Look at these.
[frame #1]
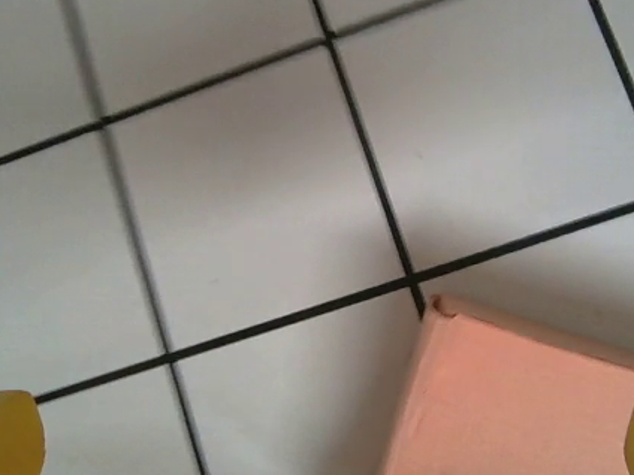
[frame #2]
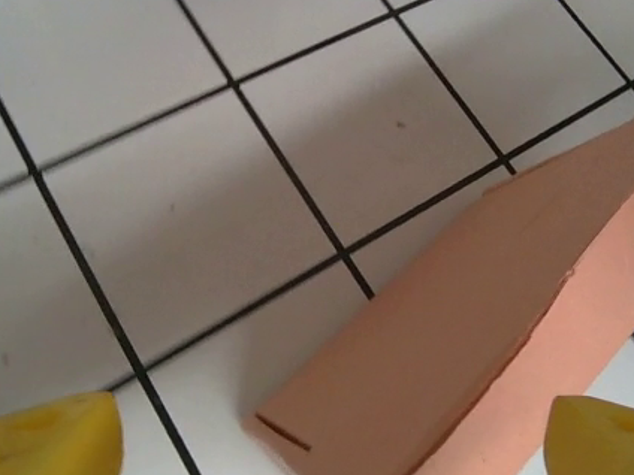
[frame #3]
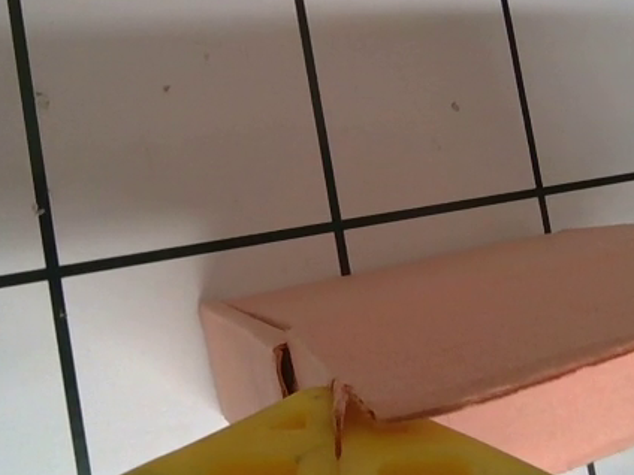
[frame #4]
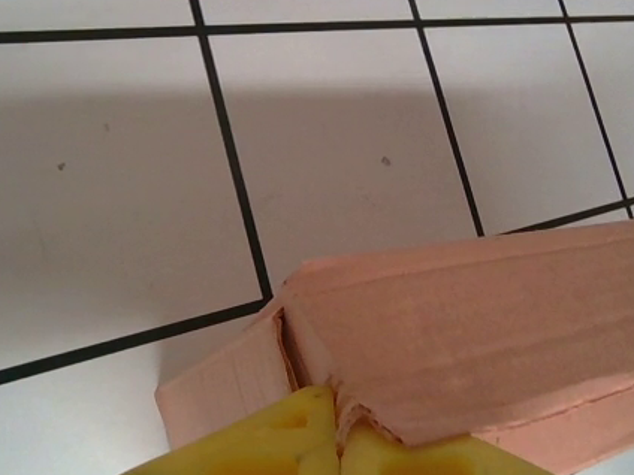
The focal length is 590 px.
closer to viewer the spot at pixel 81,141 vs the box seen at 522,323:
box seen at 522,323
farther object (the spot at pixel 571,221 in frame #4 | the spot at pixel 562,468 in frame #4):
spot at pixel 571,221 in frame #4
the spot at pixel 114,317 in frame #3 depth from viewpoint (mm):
195
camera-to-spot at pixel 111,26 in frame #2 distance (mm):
288
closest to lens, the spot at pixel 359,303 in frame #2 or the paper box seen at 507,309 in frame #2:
paper box seen at 507,309 in frame #2
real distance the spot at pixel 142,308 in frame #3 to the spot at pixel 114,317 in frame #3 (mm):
9
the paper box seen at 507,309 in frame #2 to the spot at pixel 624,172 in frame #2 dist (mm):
53
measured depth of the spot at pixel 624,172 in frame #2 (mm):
157
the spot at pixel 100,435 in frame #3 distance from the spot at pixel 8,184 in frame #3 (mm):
85
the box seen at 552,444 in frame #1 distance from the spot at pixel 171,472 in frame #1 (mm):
144
